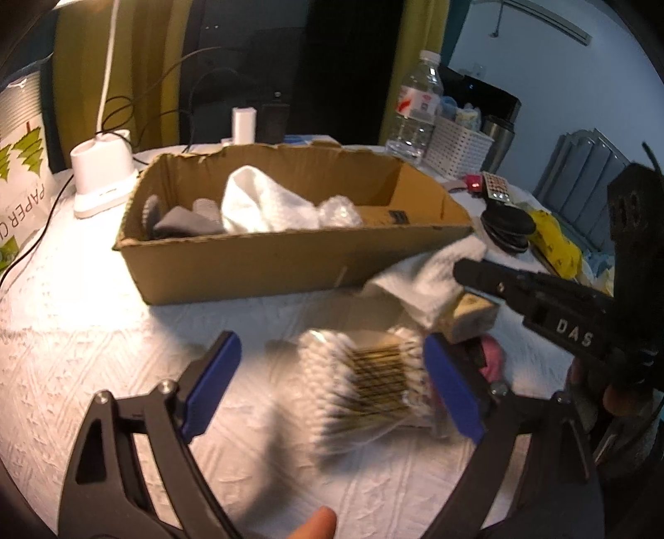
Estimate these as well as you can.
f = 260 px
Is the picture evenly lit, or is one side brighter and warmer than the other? Brighter and warmer on the left
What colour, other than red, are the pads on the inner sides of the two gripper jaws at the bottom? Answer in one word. Blue
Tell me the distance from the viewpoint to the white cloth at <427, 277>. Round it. That's 17 centimetres.
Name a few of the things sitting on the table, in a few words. Cardboard box, cotton swabs, plastic bottle, white basket
